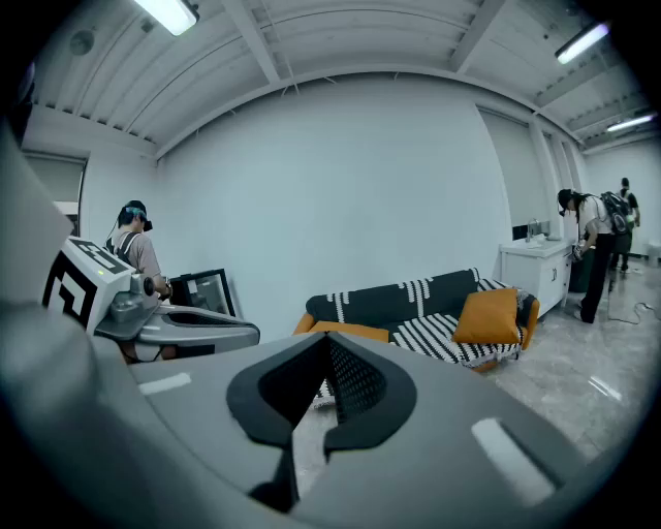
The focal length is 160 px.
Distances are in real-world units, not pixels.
<question>What distance separates the spot at pixel [352, 199] from the spot at pixel [419, 148]?</question>
<answer>0.787m</answer>
<question>Give me the depth of the spot at pixel [203, 269].</question>
<answer>1.394m</answer>
<question>Now determine: the spot at pixel [419, 148] or the spot at pixel [463, 360], which is farther from the camera?</question>
<answer>The spot at pixel [419, 148]</answer>
<question>How far does the camera sit from the spot at pixel [352, 199]?</question>
<answer>1.193m</answer>
